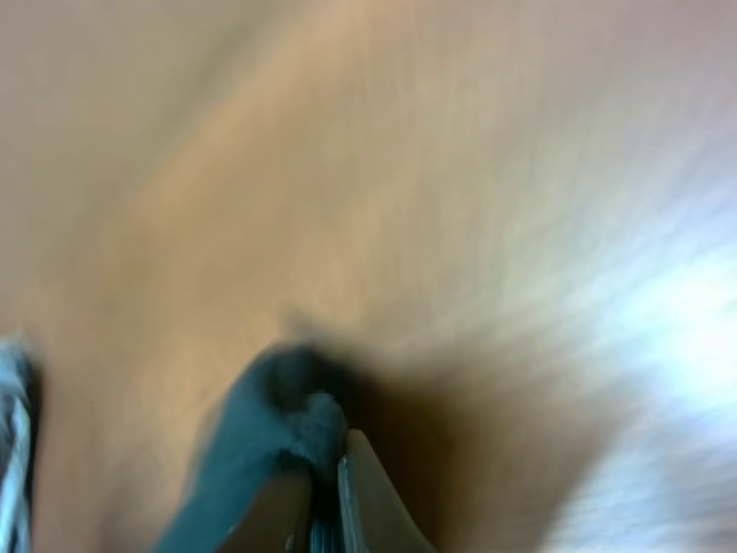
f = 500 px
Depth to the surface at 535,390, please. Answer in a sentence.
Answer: From the lens, the surface at 535,390 is about 9.0 inches away.
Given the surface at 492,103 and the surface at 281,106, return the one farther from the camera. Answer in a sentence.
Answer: Of the surface at 492,103 and the surface at 281,106, the one with the larger depth is the surface at 281,106.
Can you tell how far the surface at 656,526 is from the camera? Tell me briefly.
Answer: The surface at 656,526 is at a depth of 7.5 inches.
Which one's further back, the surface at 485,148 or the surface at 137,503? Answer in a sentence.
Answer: Of the surface at 485,148 and the surface at 137,503, the more distant from the viewpoint is the surface at 137,503.
